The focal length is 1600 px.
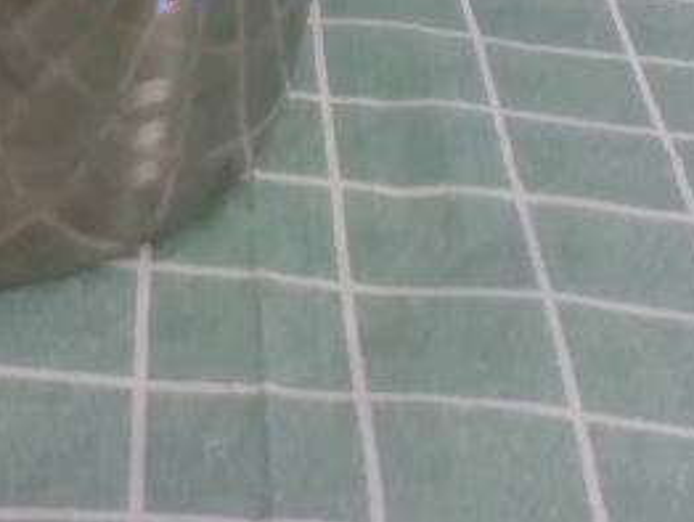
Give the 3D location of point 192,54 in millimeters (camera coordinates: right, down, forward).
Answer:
(-34, -45, 350)

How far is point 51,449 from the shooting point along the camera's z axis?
33.5cm

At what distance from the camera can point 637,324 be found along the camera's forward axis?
408 millimetres

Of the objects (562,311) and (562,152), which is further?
(562,152)

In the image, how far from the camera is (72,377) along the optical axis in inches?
13.82

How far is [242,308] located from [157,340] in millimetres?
24

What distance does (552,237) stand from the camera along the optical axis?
1.405 feet

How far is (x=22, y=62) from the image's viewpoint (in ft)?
1.06

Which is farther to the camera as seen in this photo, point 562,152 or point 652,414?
point 562,152

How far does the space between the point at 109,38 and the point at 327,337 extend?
0.302 ft

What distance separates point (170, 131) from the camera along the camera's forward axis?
14.28 inches

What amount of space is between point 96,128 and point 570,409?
5.05 inches

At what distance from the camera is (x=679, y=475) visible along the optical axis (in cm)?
37.1

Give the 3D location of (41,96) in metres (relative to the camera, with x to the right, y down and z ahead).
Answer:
(-0.064, -0.034, 0.332)

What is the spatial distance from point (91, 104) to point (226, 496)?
0.290 ft

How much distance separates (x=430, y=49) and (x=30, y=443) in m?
0.21

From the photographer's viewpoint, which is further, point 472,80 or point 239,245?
point 472,80

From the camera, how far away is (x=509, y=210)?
433 millimetres

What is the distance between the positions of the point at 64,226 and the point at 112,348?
0.03 m

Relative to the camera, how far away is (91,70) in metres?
0.33

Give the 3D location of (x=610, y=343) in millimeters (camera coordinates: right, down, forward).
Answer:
(65, 20, 401)
